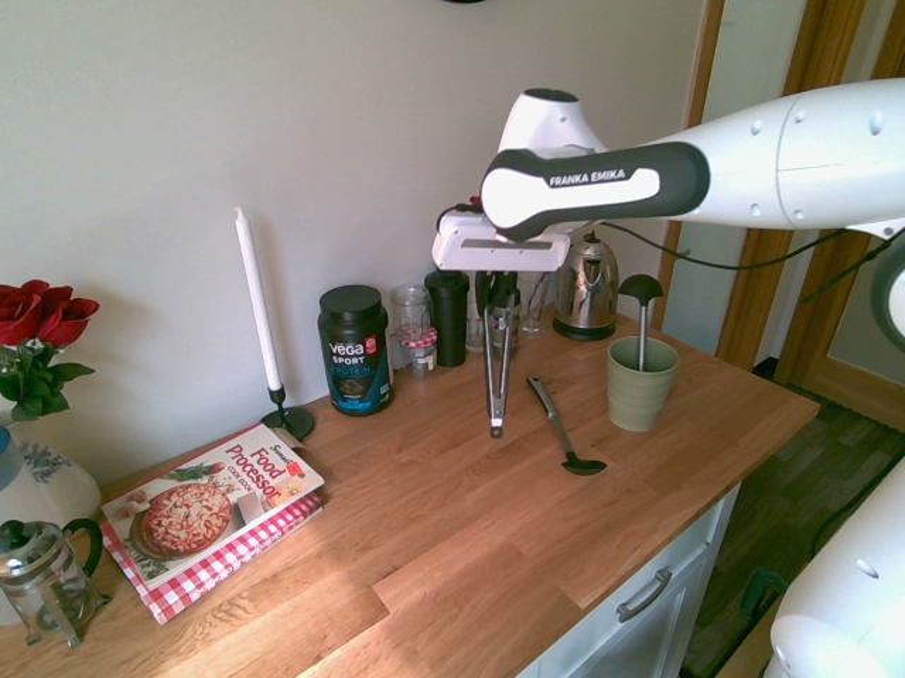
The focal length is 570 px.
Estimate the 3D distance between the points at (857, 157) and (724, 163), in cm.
9.4
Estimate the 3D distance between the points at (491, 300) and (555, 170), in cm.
34.0
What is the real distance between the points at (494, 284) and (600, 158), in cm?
35.2
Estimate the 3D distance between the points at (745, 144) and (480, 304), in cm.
47.5
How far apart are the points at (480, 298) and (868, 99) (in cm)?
54.7
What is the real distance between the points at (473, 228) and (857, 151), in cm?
45.1
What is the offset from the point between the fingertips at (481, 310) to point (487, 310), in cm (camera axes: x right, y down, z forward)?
0.8, 0.1, -1.4
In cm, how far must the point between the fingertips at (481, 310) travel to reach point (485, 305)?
2.2
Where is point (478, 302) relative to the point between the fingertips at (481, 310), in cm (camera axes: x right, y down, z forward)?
-0.5, -1.0, -2.0
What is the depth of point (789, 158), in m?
0.430
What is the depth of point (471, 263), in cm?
80.9
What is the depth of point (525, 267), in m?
0.840
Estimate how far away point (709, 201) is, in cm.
48.3
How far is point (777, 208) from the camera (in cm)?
46.1
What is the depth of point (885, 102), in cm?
38.8
